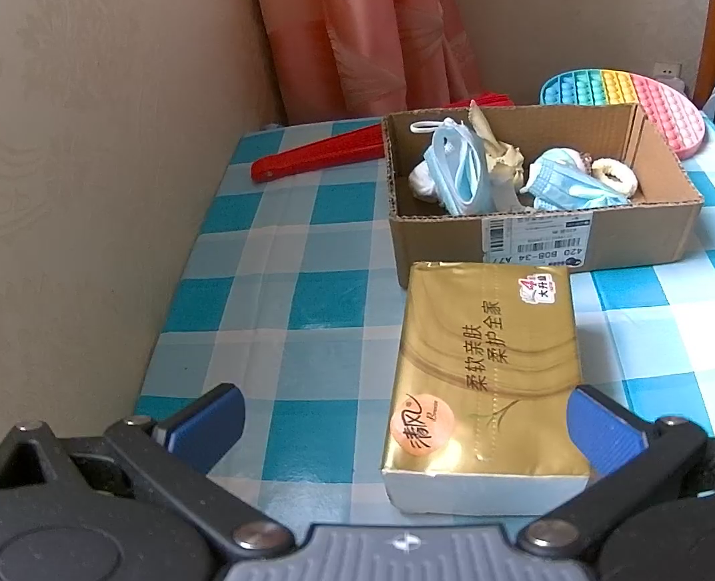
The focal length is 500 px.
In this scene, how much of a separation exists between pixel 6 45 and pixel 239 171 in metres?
0.313

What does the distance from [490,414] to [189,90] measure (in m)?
0.384

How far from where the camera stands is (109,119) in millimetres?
303

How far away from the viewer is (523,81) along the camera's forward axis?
1.108 m

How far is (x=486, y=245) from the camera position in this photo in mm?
313

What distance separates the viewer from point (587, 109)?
0.363 meters

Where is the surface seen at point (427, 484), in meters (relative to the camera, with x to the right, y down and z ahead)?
(0.030, 0.086, 0.207)

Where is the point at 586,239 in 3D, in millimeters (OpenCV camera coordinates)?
(153, -34, 307)

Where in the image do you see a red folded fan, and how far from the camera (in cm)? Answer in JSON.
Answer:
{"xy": [319, 154], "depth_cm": 47.2}

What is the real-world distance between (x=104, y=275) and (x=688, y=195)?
0.409m

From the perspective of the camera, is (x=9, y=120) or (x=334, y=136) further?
(x=334, y=136)

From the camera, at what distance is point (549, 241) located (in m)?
0.309

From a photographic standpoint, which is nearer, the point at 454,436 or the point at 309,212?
the point at 454,436

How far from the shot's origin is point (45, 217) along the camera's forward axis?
0.243 meters

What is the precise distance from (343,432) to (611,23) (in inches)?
45.62

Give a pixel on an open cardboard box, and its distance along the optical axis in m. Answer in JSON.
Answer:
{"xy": [545, 237], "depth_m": 0.306}

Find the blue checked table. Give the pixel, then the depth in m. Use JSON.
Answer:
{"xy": [292, 251], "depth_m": 0.401}

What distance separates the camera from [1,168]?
0.675ft

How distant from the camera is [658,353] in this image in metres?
0.278

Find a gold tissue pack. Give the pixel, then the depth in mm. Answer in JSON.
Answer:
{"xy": [489, 374], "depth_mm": 227}

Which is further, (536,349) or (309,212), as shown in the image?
(309,212)
